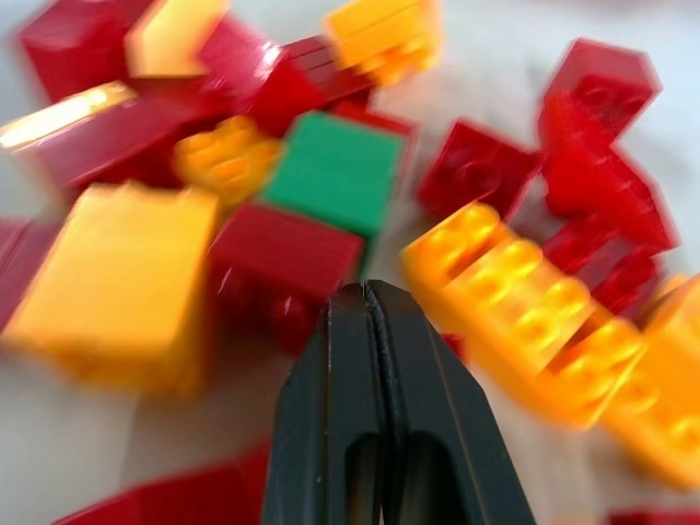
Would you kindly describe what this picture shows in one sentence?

The picture shows a close view of a black gripper in front of a scattered collection of red, yellow-orange and green toy building blocks on a pale surface.

Tell me which of point column 294, row 265 and point column 235, row 191 is more distant from the lens. Answer in a sentence.

I'd go with point column 235, row 191.

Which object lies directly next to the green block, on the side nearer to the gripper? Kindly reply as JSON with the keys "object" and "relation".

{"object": "dark red block", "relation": "next to the green block, on the side nearer to the gripper"}

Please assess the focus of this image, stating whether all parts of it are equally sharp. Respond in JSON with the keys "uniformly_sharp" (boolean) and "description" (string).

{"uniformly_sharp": false, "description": "Sharpness varies across the image, with the tip of the gripper fairly clear while many of the surrounding objects, especially towards the edges, are blurred."}

